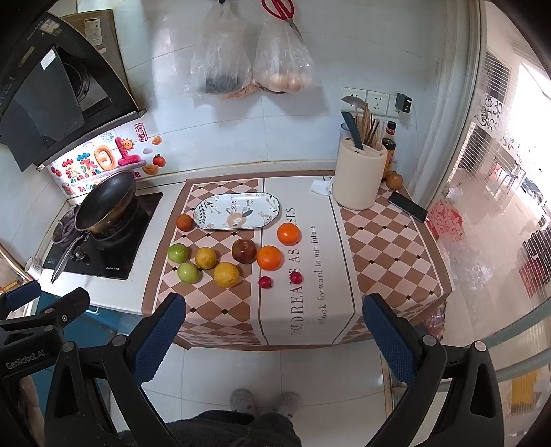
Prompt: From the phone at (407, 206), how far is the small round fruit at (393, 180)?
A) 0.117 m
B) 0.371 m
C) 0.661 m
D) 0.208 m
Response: A

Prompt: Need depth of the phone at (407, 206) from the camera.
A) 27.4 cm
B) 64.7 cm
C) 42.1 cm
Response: B

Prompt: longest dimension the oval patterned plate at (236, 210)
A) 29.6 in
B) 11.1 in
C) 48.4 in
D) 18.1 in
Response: B

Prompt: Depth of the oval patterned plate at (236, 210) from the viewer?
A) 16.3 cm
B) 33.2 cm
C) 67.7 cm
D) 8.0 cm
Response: C

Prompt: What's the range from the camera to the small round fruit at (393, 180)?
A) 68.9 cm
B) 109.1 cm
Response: A

